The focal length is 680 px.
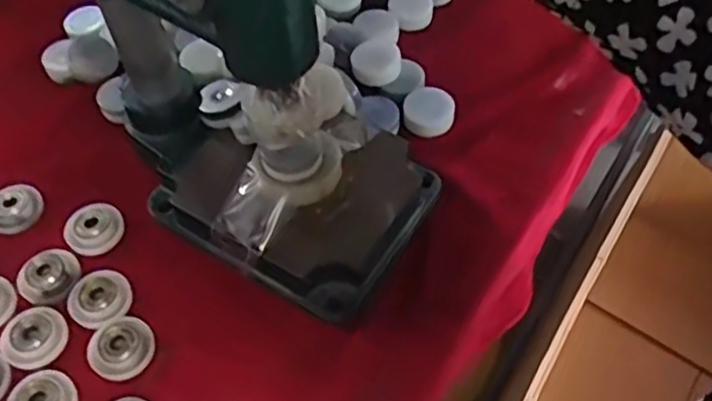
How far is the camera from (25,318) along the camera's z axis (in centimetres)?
36.3

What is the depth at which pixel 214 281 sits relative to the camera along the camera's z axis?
15.30 inches

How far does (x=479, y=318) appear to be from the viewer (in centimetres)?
40.4

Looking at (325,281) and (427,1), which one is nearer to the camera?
(325,281)

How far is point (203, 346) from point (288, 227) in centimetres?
7.9

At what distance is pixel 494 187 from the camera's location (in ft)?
1.395

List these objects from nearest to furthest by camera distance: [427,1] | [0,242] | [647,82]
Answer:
[647,82] → [0,242] → [427,1]

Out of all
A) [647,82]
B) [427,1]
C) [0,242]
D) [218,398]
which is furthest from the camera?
[427,1]

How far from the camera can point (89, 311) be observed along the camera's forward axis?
0.373 meters

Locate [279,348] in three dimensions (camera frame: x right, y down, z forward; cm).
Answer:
(-4.1, 8.0, 36.4)

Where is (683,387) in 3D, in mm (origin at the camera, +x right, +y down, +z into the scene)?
(574, 329, 1189)

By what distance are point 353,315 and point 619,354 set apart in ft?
3.148

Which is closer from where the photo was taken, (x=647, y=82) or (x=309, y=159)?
(x=647, y=82)

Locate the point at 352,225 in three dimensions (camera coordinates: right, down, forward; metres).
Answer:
(-0.002, 0.014, 0.372)

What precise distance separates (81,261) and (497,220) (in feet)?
0.820

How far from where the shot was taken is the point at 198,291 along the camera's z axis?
385 mm

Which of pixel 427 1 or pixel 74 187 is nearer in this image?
pixel 74 187

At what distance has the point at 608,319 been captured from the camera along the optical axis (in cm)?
115.2

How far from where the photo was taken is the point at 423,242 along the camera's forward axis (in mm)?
398

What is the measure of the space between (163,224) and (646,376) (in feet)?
3.441

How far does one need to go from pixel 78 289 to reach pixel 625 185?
986 mm

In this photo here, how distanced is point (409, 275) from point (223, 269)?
108 mm

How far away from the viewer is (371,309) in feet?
1.215
